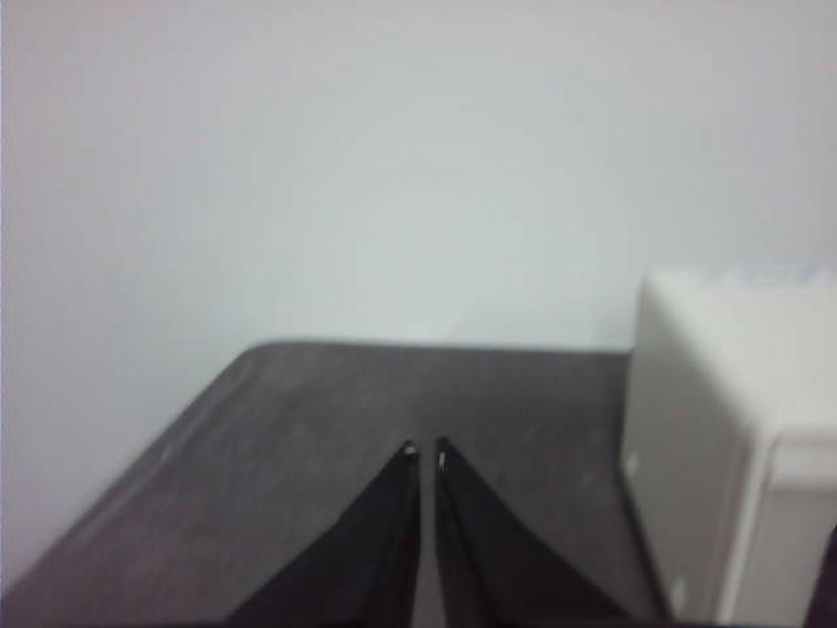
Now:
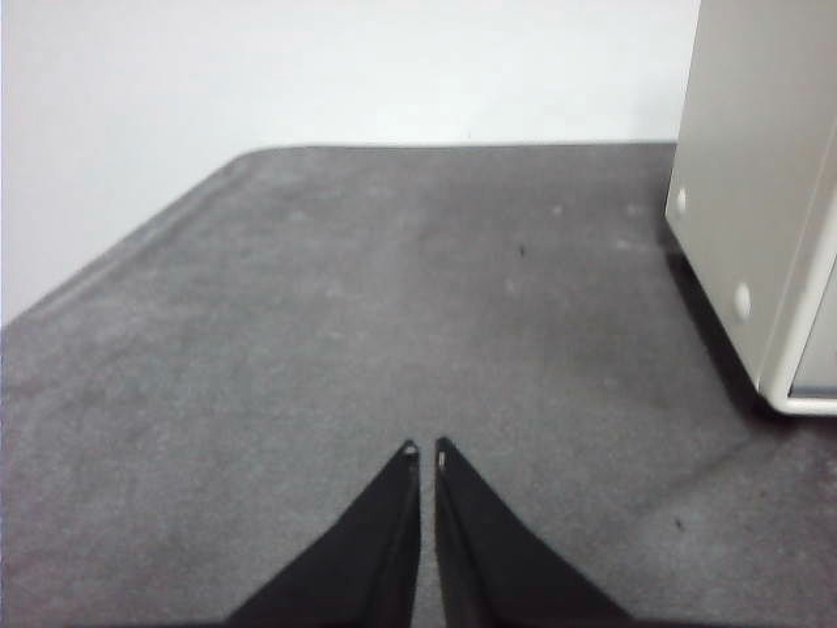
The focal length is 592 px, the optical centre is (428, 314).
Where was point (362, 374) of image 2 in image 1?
out of view
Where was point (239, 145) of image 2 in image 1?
[246, 340]
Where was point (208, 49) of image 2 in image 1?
[226, 262]
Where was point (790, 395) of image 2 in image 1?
out of view
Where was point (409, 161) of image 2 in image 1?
[400, 364]
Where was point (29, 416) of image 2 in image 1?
out of view
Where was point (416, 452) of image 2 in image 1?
on the gripper
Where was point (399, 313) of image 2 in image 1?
hidden
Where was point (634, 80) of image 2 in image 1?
[594, 302]
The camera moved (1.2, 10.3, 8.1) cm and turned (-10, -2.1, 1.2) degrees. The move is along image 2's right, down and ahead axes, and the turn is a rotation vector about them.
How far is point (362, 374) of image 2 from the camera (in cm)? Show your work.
Match in image 1: out of view, so can't triangulate
Estimated depth ~ 33.9 cm
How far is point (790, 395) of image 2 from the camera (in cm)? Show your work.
Match in image 1: out of view, so can't triangulate
Estimated depth ~ 25.5 cm
